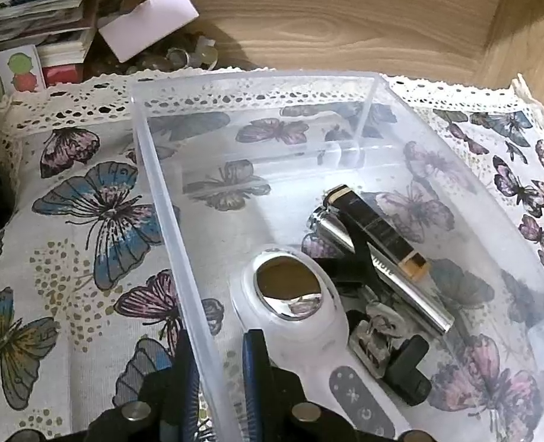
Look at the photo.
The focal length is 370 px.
Depth reading at the butterfly-print cloth @ (81,235)? 193 mm
How far into the scene is the chrome cylinder @ (413,291), counting from the camera? 187 mm
Is the spot at pixel (258,167) less than 600 mm from the camera? (yes/no) yes
What's the z-distance of the spot at pixel (12,425) from the camera? 116 mm
The butterfly-print cloth @ (81,235) to the spot at pixel (215,1), how far? 255 mm
How far back is the spot at pixel (215,1) relative to the spot at pixel (190,371), as seen by the camera? 216 mm
What's the depth of the spot at pixel (194,15) in this frame? 246 mm
How far apart, point to point, are the spot at pixel (89,127) and the chrome cylinder @ (413,291)? 237 mm
